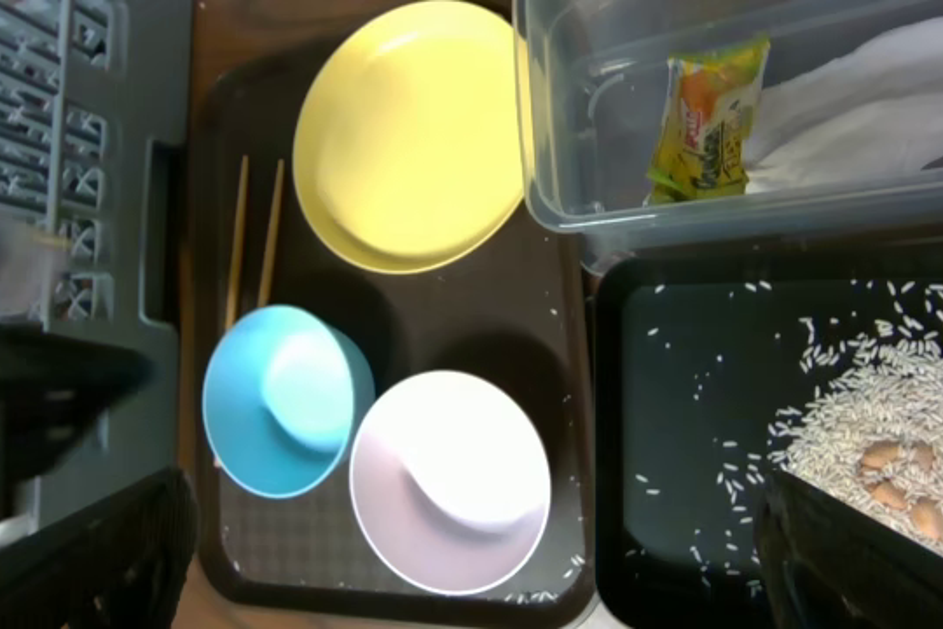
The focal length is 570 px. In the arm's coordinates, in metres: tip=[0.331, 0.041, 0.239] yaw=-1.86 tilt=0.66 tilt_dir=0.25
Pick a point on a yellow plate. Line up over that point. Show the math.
Yellow plate: at (409, 175)
Spot straight below the gripper: (629, 427)
Gap right in the image ≈ -0.141 m
Gap up in the image ≈ 0.164 m
Image right, in the arm's axes = (cos(yaw), sin(yaw)) = (cos(-1.86), sin(-1.86)) = (-0.285, -0.958)
Image up, in the arm's axes = (-sin(yaw), cos(yaw)) = (0.958, -0.285)
Move = gap right · image right + gap up · image up = -0.141 · (-0.285, -0.958) + 0.164 · (0.958, -0.285) = (0.197, 0.088) m
Goal = tip + move = (0.331, 0.041) + (0.197, 0.088) = (0.528, 0.129) m
Length of the move = √(0.197² + 0.088²) = 0.216 m
Lined up already (within 0.02 m)? 0.216 ≥ 0.02, so no
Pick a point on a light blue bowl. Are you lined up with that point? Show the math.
Light blue bowl: at (289, 390)
Spot straight below the gripper: (629, 427)
Gap right in the image ≈ -0.236 m
Gap up in the image ≈ 0.017 m
Image right, in the arm's axes = (cos(yaw), sin(yaw)) = (cos(-1.86), sin(-1.86)) = (-0.285, -0.958)
Image up, in the arm's axes = (-sin(yaw), cos(yaw)) = (0.958, -0.285)
Move = gap right · image right + gap up · image up = -0.236 · (-0.285, -0.958) + 0.017 · (0.958, -0.285) = (0.084, 0.221) m
Goal = tip + move = (0.331, 0.041) + (0.084, 0.221) = (0.415, 0.262) m
Length of the move = √(0.084² + 0.221²) = 0.236 m
Lined up (within 0.02 m)? 0.236 ≥ 0.02, so no
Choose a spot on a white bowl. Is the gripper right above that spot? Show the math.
White bowl: at (447, 463)
Spot straight below the gripper: (629, 427)
Gap right in the image ≈ -0.110 m
Gap up in the image ≈ -0.026 m
Image right, in the arm's axes = (cos(yaw), sin(yaw)) = (cos(-1.86), sin(-1.86)) = (-0.285, -0.958)
Image up, in the arm's axes = (-sin(yaw), cos(yaw)) = (0.958, -0.285)
Move = gap right · image right + gap up · image up = -0.110 · (-0.285, -0.958) + (-0.026) · (0.958, -0.285) = (0.006, 0.113) m
Goal = tip + move = (0.331, 0.041) + (0.006, 0.113) = (0.337, 0.154) m
Length of the move = √(0.006² + 0.113²) = 0.113 m
Lined up (within 0.02 m)? 0.113 ≥ 0.02, so no
